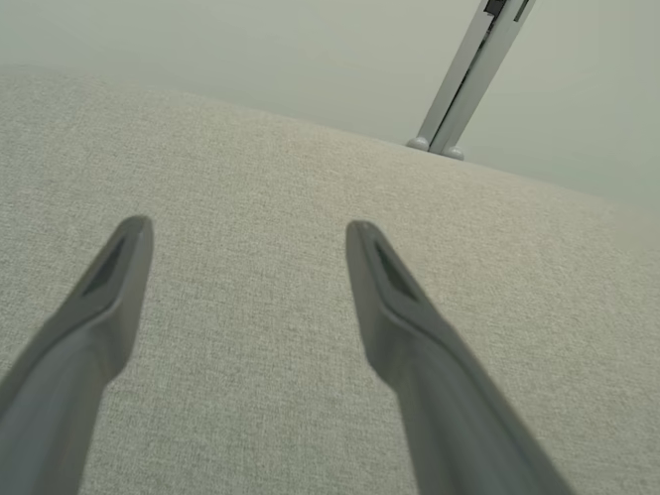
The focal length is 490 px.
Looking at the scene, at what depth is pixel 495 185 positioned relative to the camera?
1.716 feet

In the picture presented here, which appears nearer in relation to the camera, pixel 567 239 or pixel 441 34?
pixel 567 239

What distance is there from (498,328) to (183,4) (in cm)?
67.8

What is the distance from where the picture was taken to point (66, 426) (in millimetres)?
61

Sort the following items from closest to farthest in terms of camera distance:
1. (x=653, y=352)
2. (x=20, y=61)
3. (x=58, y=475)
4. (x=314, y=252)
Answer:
(x=58, y=475)
(x=314, y=252)
(x=653, y=352)
(x=20, y=61)

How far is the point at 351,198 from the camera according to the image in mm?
397

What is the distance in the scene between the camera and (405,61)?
0.814 m

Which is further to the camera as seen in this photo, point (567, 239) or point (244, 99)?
point (244, 99)

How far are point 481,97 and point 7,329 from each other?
825 mm

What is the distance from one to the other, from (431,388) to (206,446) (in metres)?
0.174

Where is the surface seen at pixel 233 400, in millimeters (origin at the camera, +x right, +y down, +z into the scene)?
(-46, 74, 237)

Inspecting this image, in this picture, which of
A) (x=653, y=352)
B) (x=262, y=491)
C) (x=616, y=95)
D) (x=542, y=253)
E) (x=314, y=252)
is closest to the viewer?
(x=262, y=491)

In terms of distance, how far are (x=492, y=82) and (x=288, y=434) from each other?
30.23 inches

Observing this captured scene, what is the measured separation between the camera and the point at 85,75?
45.3cm

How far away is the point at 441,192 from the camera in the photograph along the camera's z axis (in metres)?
0.459

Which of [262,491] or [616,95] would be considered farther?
[616,95]

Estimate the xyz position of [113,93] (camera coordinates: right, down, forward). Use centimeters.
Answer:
(-20.7, -15.0, 43.1)

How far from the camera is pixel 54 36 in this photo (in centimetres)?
73.1

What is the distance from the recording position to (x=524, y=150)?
3.038 ft

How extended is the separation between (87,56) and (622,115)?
36.26 inches

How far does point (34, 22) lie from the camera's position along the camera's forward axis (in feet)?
2.341

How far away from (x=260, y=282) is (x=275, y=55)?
0.604m

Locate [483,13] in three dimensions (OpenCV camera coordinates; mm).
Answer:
(239, -367, 778)
